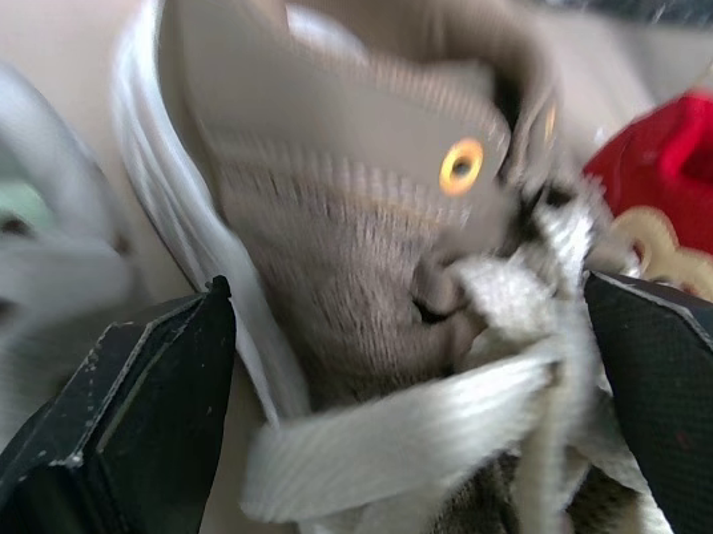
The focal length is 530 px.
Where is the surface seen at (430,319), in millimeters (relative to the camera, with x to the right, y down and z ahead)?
(13, 9, 92)

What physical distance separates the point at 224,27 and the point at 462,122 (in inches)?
1.84

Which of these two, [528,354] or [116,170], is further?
[116,170]

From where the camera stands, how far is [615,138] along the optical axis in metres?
0.214

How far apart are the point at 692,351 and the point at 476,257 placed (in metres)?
0.039

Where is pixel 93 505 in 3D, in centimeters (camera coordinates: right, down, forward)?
(-2.9, 2.6, 5.7)

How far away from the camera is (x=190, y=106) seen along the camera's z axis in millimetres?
102

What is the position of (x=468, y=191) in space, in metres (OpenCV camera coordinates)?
(0.020, -0.014, 0.094)

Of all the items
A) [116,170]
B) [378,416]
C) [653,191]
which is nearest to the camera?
[378,416]

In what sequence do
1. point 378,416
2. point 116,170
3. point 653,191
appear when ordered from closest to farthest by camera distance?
point 378,416 < point 116,170 < point 653,191

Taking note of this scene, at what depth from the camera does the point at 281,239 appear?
93 millimetres

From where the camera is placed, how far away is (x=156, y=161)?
120mm

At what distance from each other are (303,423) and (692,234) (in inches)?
6.56

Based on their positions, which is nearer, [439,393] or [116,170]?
[439,393]

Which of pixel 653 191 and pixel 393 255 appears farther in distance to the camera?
pixel 653 191

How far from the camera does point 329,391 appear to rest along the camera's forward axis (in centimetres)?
9.5

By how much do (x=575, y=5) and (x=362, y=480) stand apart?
0.328m

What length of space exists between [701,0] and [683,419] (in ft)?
1.353

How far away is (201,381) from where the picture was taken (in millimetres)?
81

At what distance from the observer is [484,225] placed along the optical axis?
9.9 centimetres

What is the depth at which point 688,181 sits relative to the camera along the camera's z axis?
189mm

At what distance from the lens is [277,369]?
106 millimetres

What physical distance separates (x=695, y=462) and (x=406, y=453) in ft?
0.125
